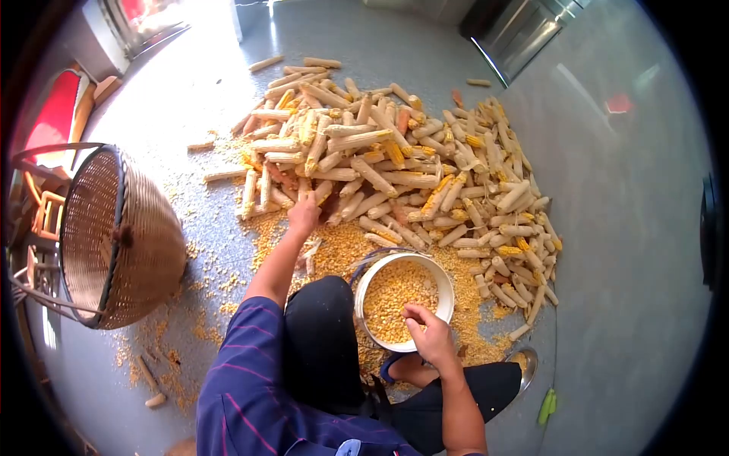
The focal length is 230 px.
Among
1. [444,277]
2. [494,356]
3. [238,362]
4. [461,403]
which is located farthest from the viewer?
[494,356]

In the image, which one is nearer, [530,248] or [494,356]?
[530,248]

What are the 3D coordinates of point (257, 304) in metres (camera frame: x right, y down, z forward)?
(-0.162, 0.114, 0.320)

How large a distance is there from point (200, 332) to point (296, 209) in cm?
60.1

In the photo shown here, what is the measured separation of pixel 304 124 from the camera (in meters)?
0.682

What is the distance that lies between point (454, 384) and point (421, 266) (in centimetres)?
35.2

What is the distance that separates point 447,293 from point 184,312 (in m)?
0.906

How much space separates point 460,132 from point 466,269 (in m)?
0.543

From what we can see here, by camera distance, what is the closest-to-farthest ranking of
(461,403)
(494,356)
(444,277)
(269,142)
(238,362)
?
(238,362), (461,403), (444,277), (269,142), (494,356)

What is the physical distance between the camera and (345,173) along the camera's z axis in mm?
700

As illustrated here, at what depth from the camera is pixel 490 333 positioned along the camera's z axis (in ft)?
2.770

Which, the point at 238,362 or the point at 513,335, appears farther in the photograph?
the point at 513,335

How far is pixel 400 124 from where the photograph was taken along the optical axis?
709mm

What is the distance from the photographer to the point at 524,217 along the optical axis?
28.75 inches

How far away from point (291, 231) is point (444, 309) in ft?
1.500

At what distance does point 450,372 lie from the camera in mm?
344

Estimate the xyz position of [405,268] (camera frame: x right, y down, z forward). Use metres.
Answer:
(0.115, 0.104, 0.618)

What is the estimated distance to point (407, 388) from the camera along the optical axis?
0.737 meters

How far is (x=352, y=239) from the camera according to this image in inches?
31.39

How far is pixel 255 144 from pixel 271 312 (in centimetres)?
62.4

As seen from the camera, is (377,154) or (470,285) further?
(470,285)

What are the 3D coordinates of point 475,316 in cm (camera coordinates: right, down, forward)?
(46.6, 35.6, 83.6)

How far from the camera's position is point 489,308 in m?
0.853
